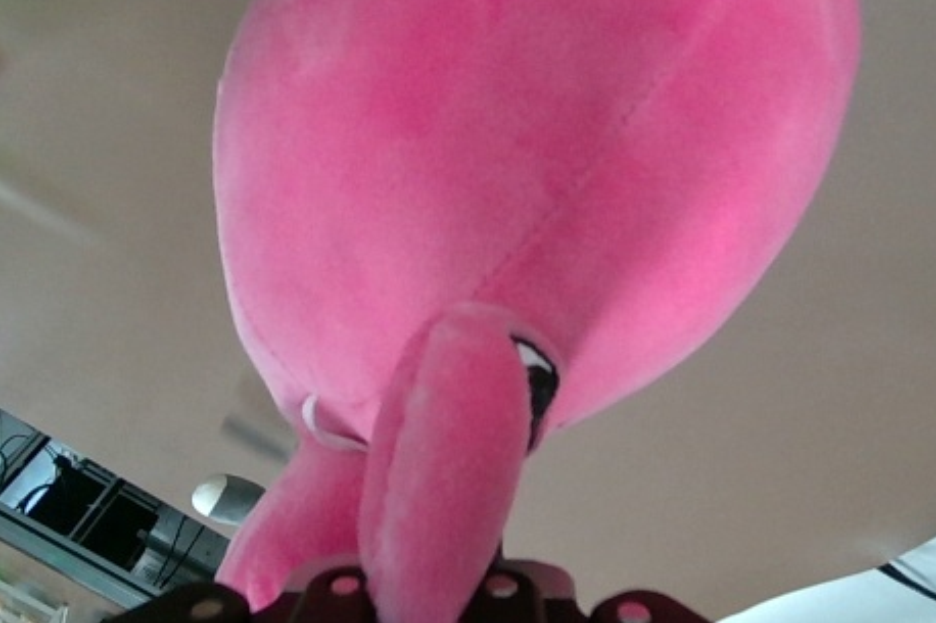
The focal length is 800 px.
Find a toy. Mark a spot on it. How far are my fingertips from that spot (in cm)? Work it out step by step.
Where the fingertips would meet: at (442, 563), depth ≈ 16.4 cm
Toy: at (530, 135), depth ≈ 14.1 cm
Ahead = object depth − fingertip depth = 14.1 − 16.4 = -2.3 cm
Right of the fingertips ≈ 1.7 cm
Down from the fingertips ≈ -8.5 cm
Distance = √(ahead² + right² + down²) = √((-2.3)² + 1.7² + (-8.5)²) = 9.0 cm
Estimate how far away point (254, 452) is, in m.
0.99
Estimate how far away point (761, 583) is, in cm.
82.9
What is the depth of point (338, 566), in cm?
12.5
